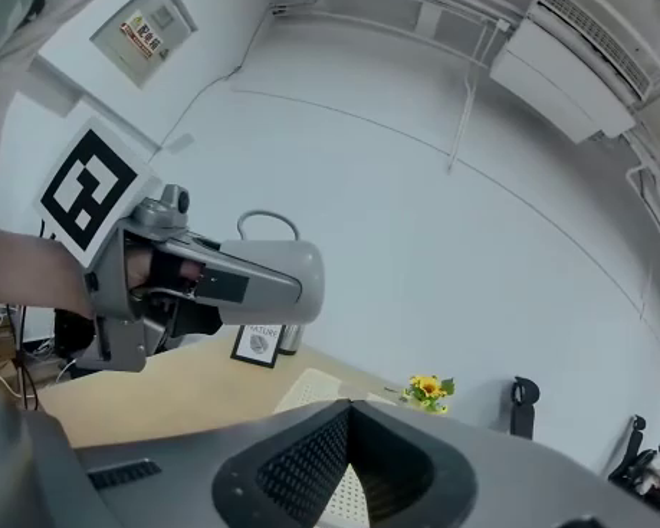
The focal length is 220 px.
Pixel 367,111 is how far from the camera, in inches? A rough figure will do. 52 inches
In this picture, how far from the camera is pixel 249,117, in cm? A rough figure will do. 138 centimeters
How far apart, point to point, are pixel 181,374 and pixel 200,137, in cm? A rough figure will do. 163 centimeters
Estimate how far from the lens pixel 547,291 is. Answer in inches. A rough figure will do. 41 inches
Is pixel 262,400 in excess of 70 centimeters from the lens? no
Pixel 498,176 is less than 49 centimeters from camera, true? no
